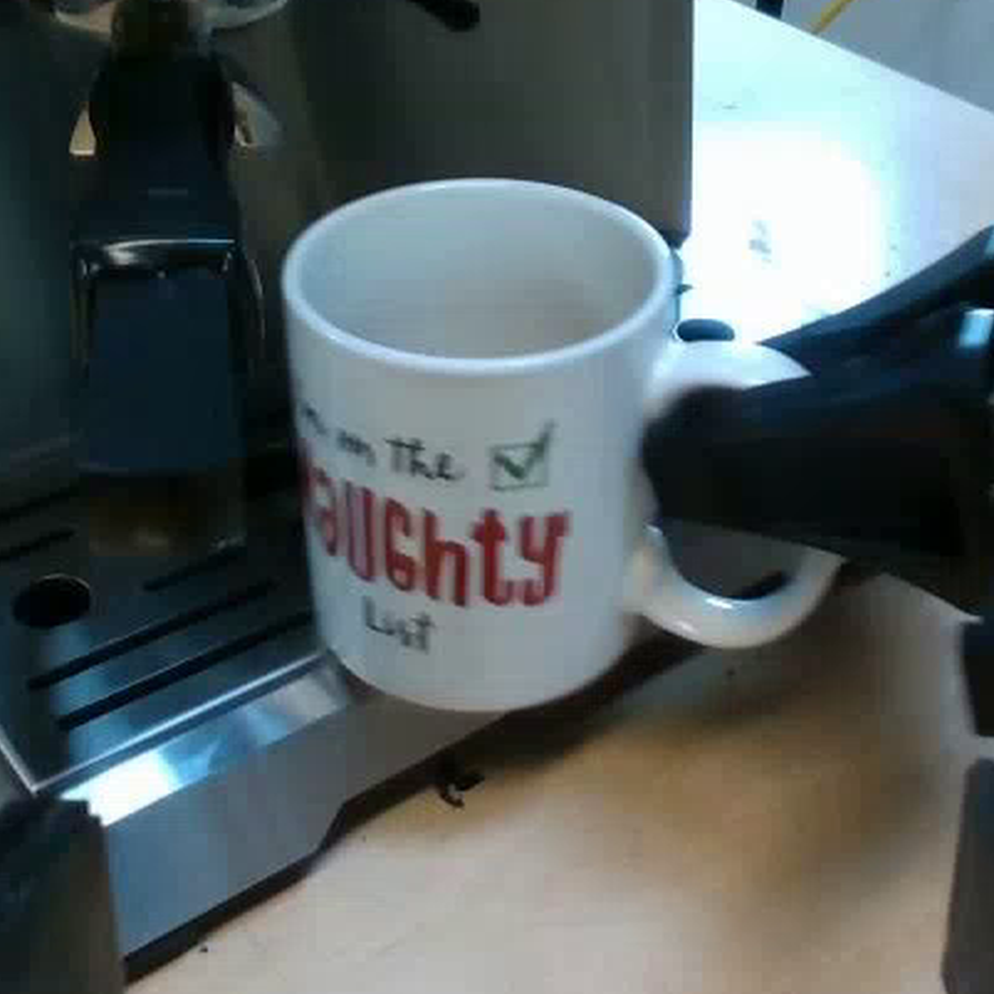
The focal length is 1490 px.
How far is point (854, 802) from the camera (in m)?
0.40
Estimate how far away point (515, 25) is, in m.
0.43
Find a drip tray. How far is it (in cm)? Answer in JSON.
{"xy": [95, 634], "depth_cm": 35.8}
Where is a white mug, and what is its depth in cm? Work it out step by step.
Position in the image: (510, 592)
Opposite edges: (502, 181), (593, 678)
Apparent size = sqrt((593 - 502)^2 + (678 - 181)^2) = 505 px
Actual size: about 11.4 cm
Distance from the camera = focal length * actual size / apparent size = 1490 * 11.4 / 505 = 33.6 cm
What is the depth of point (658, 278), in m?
0.30
